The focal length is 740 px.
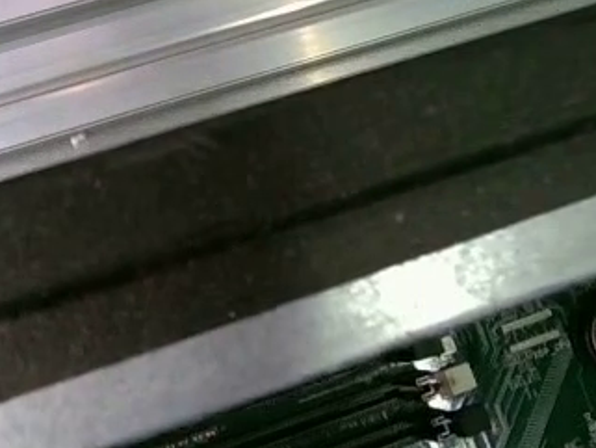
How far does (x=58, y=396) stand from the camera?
45mm

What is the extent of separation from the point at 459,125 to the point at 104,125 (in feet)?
0.62

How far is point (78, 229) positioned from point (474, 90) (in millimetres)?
29

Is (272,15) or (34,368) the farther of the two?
(272,15)

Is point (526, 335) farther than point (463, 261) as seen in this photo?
Yes

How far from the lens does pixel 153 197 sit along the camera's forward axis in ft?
0.15

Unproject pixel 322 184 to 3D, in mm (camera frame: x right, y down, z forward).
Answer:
(2, -3, 50)

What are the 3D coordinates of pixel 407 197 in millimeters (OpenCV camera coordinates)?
(7, -2, 52)

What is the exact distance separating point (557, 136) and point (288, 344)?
0.02 m

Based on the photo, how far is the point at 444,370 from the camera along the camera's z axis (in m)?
0.19

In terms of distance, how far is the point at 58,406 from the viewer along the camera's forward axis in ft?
0.15

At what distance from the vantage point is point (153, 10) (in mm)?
233

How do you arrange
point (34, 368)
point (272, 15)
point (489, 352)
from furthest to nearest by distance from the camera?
point (272, 15) > point (489, 352) > point (34, 368)

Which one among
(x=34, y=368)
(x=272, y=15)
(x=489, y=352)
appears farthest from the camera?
(x=272, y=15)

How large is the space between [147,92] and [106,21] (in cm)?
2.7

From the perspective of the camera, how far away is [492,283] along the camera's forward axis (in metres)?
0.05

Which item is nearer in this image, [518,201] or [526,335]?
[518,201]

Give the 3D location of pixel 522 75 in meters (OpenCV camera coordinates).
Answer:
(0.016, -0.010, 0.054)

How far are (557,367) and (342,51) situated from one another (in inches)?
4.54

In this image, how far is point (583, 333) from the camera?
8.38 inches

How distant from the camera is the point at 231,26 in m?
0.24

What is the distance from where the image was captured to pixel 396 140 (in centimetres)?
5.1

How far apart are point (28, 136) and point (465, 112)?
0.636 ft
